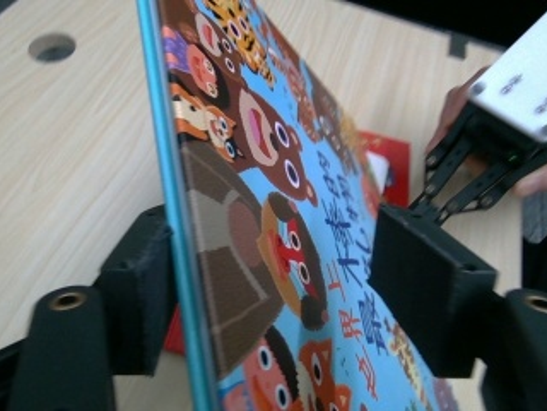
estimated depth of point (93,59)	39.0 cm.
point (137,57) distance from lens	40.0 cm.
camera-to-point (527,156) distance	26.0 cm.
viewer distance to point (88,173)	32.0 cm.
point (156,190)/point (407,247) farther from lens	Point (156,190).
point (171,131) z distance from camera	8.3 cm.
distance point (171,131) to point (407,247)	6.3 cm.
